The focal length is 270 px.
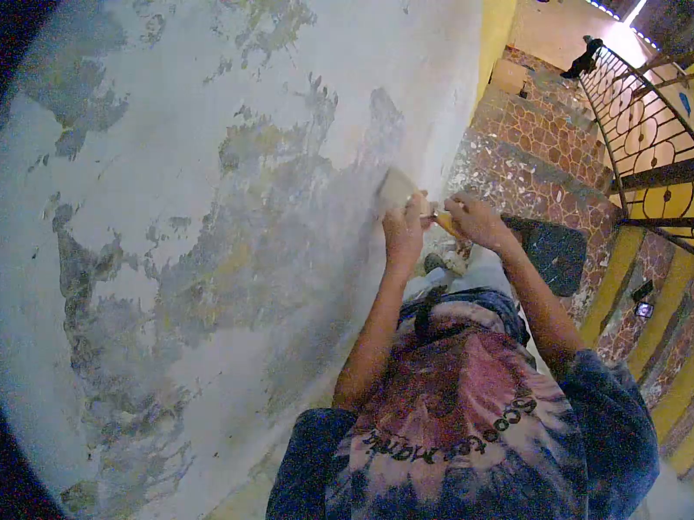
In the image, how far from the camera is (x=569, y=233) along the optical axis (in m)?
1.041

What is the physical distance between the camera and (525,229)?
1.127m

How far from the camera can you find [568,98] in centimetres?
150.1

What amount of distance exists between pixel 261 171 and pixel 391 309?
0.280 m

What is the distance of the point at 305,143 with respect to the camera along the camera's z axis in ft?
0.646

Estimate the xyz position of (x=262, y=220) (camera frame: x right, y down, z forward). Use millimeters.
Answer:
(-65, -29, 193)

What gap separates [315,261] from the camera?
0.314 m

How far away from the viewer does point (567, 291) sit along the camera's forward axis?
3.504ft

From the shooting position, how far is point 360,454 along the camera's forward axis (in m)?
0.206

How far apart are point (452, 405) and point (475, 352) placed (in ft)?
0.328

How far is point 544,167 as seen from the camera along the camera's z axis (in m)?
1.114

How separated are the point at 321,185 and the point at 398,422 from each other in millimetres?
251

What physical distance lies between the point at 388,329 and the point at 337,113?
298 millimetres

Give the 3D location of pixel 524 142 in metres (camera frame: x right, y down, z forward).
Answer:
(1.020, -0.698, 1.194)

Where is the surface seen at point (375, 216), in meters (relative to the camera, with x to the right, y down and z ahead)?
(0.044, -0.070, 0.421)

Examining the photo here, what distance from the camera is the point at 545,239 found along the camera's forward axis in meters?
1.089
